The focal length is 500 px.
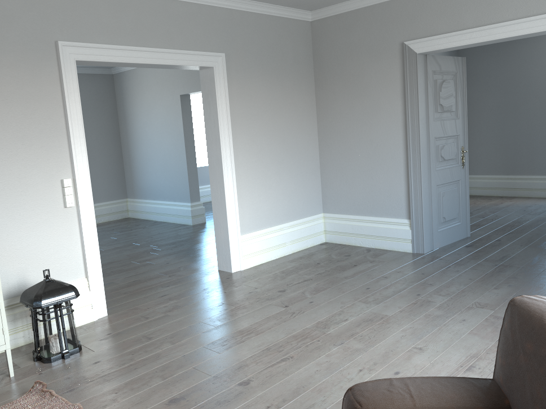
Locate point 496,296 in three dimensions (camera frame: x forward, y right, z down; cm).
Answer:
(390, 174, 72)

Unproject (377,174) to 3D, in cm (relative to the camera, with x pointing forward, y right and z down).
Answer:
(556, 116, -34)

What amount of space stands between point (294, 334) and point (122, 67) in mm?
6822

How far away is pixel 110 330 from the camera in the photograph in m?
3.83

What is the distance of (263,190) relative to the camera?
542cm

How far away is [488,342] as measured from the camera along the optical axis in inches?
123

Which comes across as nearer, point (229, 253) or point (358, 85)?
point (229, 253)

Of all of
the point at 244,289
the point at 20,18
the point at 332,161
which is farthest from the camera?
the point at 332,161

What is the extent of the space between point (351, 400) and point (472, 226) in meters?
5.30

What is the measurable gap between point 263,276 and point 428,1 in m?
3.14

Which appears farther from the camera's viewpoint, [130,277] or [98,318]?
[130,277]

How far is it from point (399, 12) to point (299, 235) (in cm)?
263

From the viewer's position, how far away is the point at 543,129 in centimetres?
798

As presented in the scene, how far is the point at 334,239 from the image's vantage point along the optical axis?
6081mm

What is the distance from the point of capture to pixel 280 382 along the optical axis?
2838mm

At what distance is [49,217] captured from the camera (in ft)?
12.4

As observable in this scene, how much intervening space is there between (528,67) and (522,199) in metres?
2.13

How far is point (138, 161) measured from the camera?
896cm

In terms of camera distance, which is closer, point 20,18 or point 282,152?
point 20,18

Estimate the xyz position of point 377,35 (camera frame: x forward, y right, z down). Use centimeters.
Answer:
(529, 111, -180)

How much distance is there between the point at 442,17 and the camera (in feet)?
15.7

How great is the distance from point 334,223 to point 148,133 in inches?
162

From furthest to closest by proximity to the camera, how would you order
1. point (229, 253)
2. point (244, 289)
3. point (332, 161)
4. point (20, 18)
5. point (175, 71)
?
point (175, 71) → point (332, 161) → point (229, 253) → point (244, 289) → point (20, 18)
